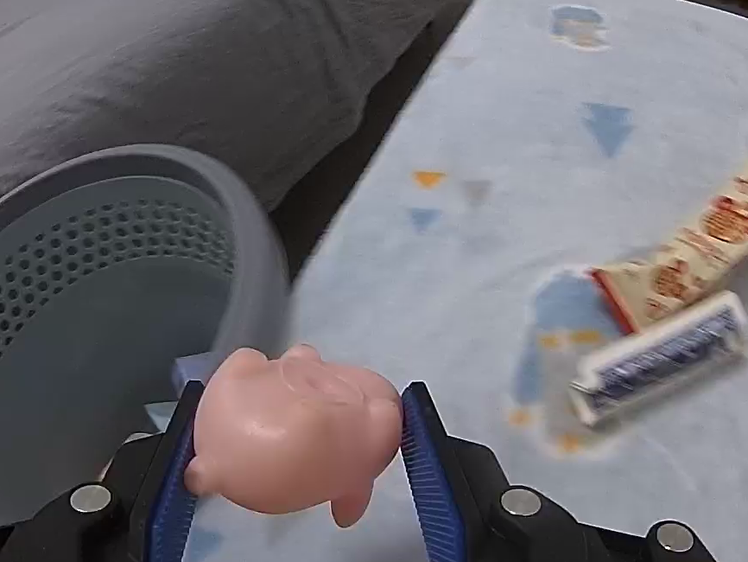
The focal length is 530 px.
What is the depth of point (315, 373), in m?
0.11
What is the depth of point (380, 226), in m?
0.26
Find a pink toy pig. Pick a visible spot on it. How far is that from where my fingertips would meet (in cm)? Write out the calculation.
Where the fingertips would meet: at (309, 424), depth: about 12.9 cm
Pink toy pig: at (299, 431), depth: about 9.4 cm
Forward = object depth - fingertip depth = 9.4 - 12.9 = -3.5 cm
Right of the fingertips: about -0.2 cm
Down from the fingertips: about -0.9 cm
Total distance = sqrt(forward^2 + right^2 + down^2) = sqrt((-3.5)^2 + (-0.2)^2 + (-0.9)^2) = 3.6 cm
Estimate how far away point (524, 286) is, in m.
0.22
